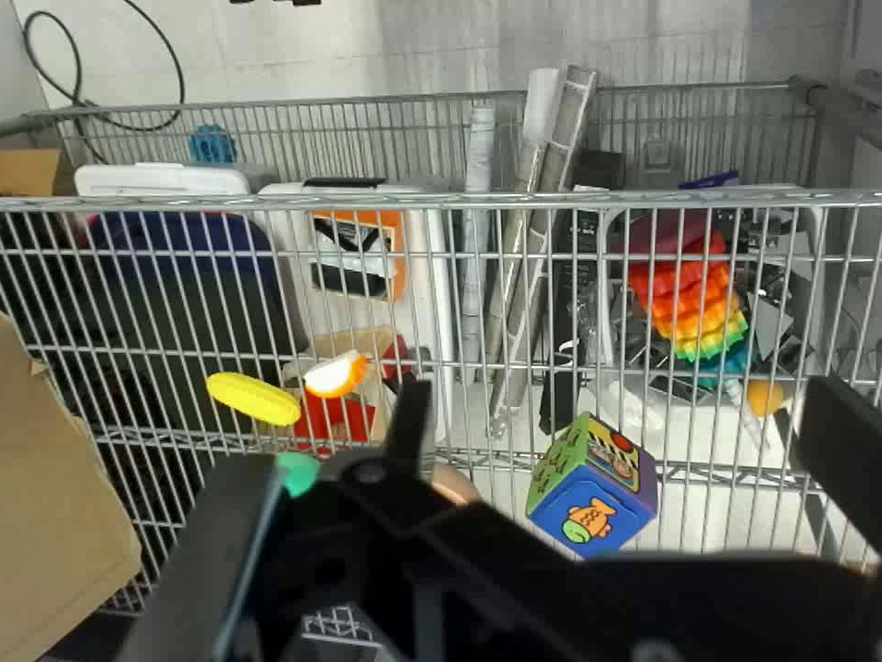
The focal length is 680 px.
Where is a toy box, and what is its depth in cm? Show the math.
Position in the image: (594, 495)
Edges: (544, 455), (644, 526)
Span in pixels = √((644 - 544)² + (526 - 455)²) = 123 px
Physical span ≈ 9.7 cm
Distance from the camera = focal length · physical span / span in pixels = 680 · 9.7 / 123 = 53.6 cm
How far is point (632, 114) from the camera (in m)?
1.13
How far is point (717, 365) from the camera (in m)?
0.96
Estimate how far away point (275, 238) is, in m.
1.02
